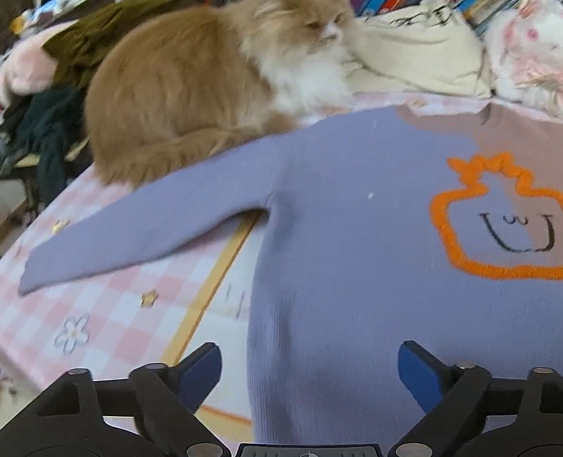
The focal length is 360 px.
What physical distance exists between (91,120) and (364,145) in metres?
0.347

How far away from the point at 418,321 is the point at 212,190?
0.737 feet

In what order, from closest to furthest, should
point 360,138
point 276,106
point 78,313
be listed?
1. point 78,313
2. point 360,138
3. point 276,106

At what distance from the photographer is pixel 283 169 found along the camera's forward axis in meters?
0.336

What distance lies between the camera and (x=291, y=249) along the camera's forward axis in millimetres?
259

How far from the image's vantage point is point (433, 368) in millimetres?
100

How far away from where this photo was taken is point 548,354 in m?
0.144

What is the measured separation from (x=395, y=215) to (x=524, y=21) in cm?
37.0

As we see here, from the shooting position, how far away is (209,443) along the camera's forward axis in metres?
0.060

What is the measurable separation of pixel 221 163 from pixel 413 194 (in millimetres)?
200

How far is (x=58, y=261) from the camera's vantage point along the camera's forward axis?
12.66 inches

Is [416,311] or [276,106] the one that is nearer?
[416,311]

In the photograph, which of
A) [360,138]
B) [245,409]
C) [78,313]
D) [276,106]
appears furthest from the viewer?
[276,106]

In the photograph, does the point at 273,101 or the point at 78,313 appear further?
the point at 273,101

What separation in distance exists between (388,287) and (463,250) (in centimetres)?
6.6

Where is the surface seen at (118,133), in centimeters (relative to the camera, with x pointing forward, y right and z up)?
(39.8, -20.1, 12.0)

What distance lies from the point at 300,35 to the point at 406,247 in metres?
0.300

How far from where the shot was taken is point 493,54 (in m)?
0.404

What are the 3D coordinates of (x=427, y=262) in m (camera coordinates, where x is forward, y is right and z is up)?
(0.226, 0.098, -0.022)

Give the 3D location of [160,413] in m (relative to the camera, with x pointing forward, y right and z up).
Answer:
(0.071, -0.029, -0.042)

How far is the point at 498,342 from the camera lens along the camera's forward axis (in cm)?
16.4

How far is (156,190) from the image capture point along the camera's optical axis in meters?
0.365

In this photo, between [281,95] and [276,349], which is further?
[281,95]
